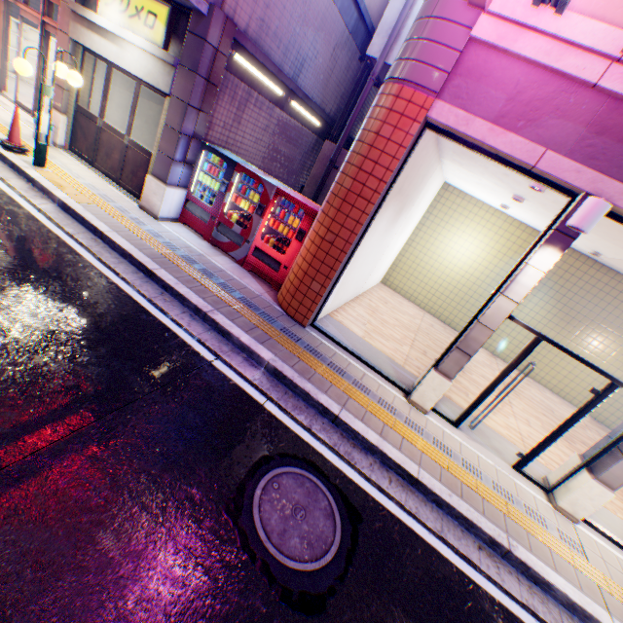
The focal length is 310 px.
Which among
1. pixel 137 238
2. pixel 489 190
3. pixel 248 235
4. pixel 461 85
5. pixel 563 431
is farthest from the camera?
pixel 489 190

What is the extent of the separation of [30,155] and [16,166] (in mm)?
934

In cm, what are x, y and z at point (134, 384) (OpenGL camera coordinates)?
(-212, -88, -375)

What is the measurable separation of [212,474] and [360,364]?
3.74 meters

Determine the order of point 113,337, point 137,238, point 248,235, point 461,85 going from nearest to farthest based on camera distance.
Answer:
1. point 113,337
2. point 461,85
3. point 137,238
4. point 248,235

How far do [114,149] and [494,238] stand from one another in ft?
39.8

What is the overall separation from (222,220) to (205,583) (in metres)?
6.79

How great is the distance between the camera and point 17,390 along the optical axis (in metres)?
3.07

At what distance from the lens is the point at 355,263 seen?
700 cm

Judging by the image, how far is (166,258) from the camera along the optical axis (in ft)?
20.5

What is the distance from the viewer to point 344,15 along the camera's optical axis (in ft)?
29.4

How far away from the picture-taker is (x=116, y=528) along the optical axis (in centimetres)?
255

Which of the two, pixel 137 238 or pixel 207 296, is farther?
pixel 137 238

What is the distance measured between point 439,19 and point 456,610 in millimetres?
7516

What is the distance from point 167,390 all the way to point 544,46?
658 cm

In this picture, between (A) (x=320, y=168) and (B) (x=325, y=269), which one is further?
(A) (x=320, y=168)

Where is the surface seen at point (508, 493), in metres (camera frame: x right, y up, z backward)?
(3.21, -2.96, -5.07)

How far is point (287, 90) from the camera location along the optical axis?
8.84 meters

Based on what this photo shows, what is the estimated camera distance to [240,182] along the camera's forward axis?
739 centimetres

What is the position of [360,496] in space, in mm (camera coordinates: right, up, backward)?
(620, -2337, -3926)

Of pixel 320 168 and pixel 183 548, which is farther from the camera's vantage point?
pixel 320 168

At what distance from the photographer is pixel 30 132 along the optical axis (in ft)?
27.9

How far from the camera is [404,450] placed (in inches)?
187
